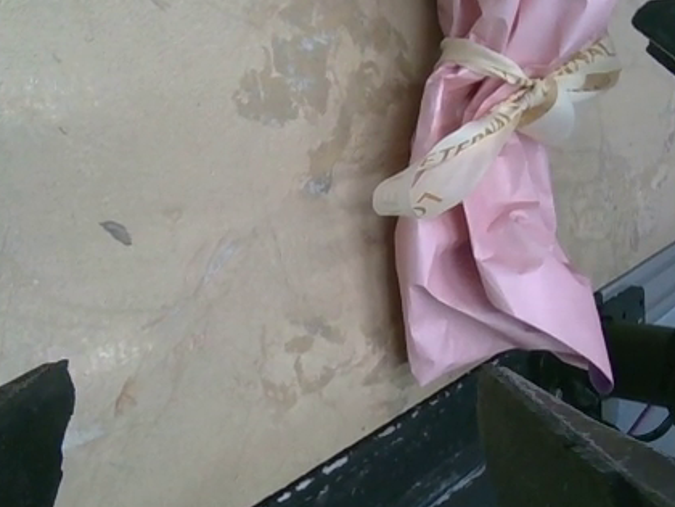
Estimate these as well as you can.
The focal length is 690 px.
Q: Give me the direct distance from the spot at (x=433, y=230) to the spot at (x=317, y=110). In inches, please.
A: Approximately 3.3in.
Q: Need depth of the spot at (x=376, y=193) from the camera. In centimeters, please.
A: It's about 34.7cm away.
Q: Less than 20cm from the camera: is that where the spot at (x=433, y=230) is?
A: No.
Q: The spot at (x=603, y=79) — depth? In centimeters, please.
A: I'd say 37.0cm.
